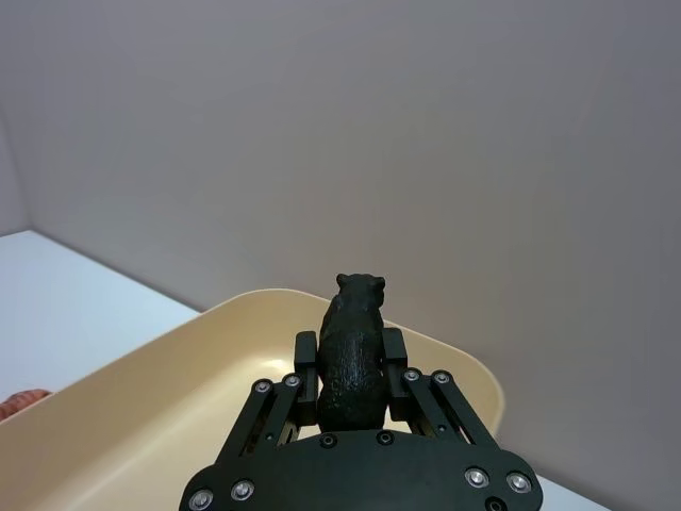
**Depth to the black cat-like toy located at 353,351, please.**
The range from the camera to the black cat-like toy located at 353,351 is 15.4 cm.

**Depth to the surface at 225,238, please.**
The range from the camera to the surface at 225,238 is 43.7 cm.

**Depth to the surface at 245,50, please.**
The range from the camera to the surface at 245,50 is 33.6 cm.

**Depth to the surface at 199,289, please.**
The range from the camera to the surface at 199,289 is 49.5 cm.

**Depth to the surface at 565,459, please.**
The range from the camera to the surface at 565,459 is 30.9 cm.

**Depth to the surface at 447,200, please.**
The range from the camera to the surface at 447,200 is 28.8 cm.

